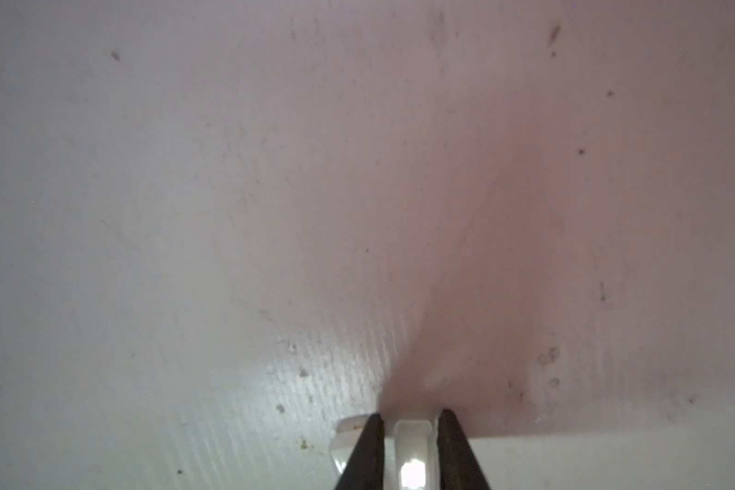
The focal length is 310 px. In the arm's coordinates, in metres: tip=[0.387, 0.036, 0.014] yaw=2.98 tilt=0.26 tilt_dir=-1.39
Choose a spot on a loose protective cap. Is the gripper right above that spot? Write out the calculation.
Loose protective cap: at (414, 455)
Where the gripper would land: (416, 429)
Error right in the picture ≈ -0.001 m
Error up in the picture ≈ -0.007 m
Picture right, in the arm's axes = (cos(yaw), sin(yaw)) = (cos(2.98), sin(2.98)) = (-0.987, 0.161)
Picture up, in the arm's axes = (-sin(yaw), cos(yaw)) = (-0.161, -0.987)
Move = error right × picture right + error up × picture up = -0.001 × (-0.987, 0.161) + (-0.007) × (-0.161, -0.987) = (0.002, 0.007) m
Goal = tip + move = (0.387, 0.036) + (0.002, 0.007) = (0.389, 0.043) m
Length of the move = √(0.002² + 0.007²) = 0.007 m
Lined up (within 0.02 m)? 0.007 < 0.02, so yes
